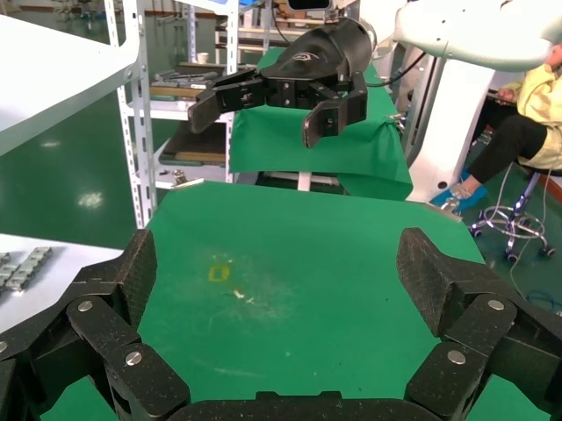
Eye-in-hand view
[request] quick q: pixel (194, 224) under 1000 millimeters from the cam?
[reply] Yep.
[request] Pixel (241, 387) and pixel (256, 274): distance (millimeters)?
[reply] 188 millimeters.
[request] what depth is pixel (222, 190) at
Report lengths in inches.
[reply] 30.4 inches.
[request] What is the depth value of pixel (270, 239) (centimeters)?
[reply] 65.0 centimeters.
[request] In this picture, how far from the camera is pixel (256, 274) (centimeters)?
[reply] 57.6 centimeters.
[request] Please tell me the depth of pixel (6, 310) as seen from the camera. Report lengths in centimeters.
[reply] 63.5 centimeters.
